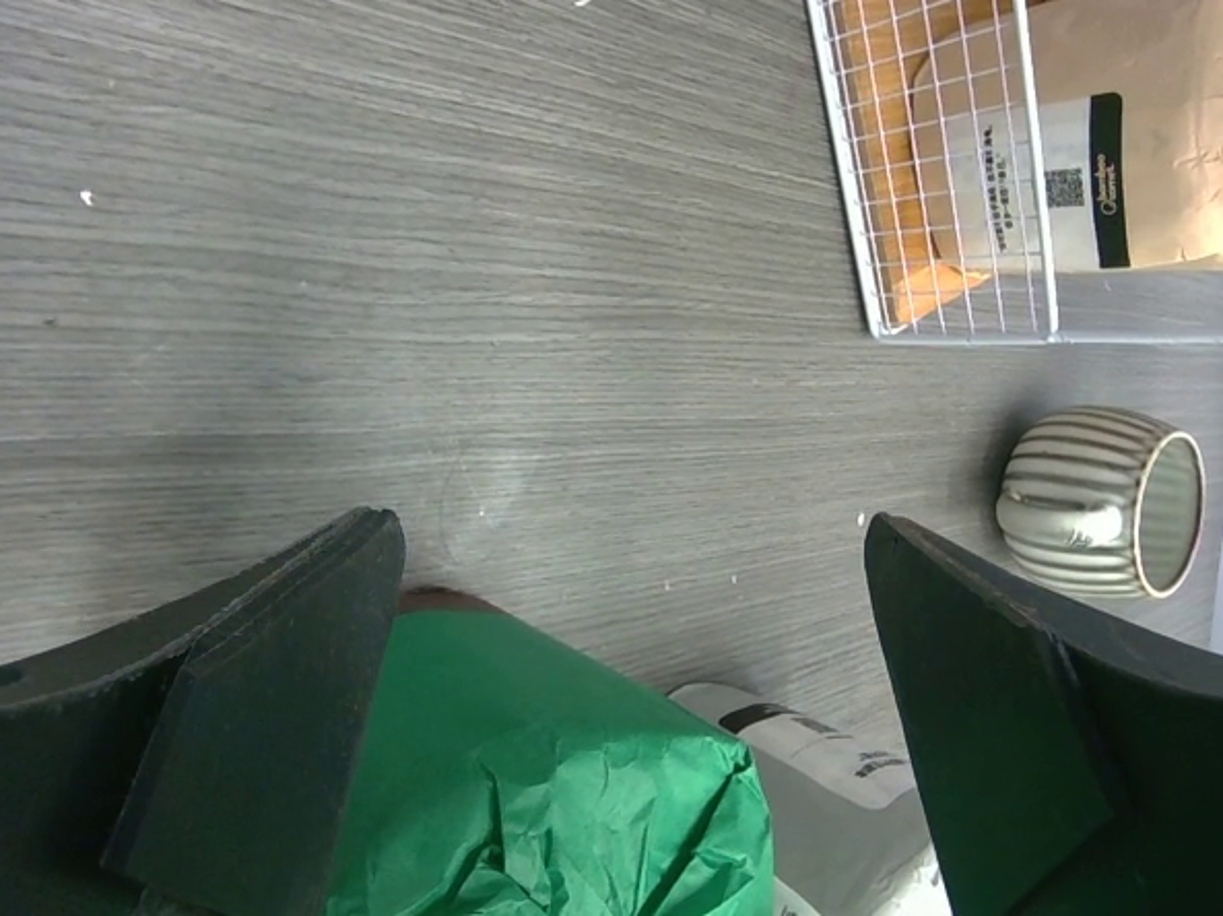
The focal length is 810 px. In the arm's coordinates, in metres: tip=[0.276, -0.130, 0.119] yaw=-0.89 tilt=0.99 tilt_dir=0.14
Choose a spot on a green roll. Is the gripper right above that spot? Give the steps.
Green roll: at (531, 782)
Going straight down, the gripper lands at: (407, 466)
Gap right in the image ≈ -0.023 m (measured parallel to the ground, though from here the point appears right of the landing spot)
Gap up in the image ≈ -0.042 m
Image right, in the arm's axes = (cos(yaw), sin(yaw)) = (cos(-0.89), sin(-0.89)) = (0.629, -0.777)
Image up, in the arm's axes = (-sin(yaw), cos(yaw)) = (0.777, 0.629)
Move = gap right × image right + gap up × image up = -0.023 × (0.629, -0.777) + (-0.042) × (0.777, 0.629) = (-0.047, -0.009) m
Goal = tip + move = (0.276, -0.130) + (-0.047, -0.009) = (0.229, -0.139) m
Length of the move = √((-0.047)² + (-0.009)²) = 0.048 m
Lined up (within 0.02 m)? 0.048 ≥ 0.02, so no
